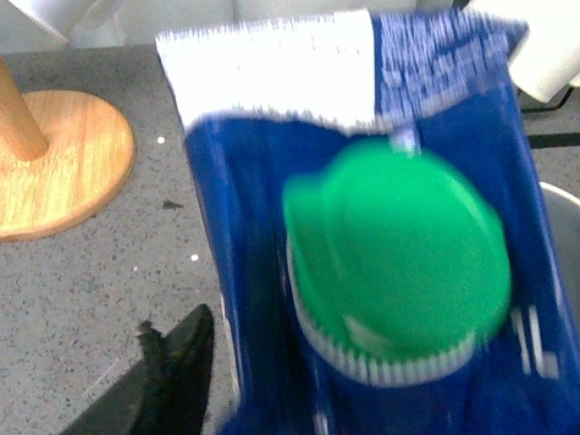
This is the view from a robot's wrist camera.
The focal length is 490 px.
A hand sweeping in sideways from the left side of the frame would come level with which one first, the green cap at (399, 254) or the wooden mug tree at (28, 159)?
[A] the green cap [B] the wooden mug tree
B
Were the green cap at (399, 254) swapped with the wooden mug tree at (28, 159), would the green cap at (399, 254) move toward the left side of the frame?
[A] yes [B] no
A
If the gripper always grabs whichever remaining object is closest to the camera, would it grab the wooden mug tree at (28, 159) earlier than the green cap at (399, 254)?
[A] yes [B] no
B
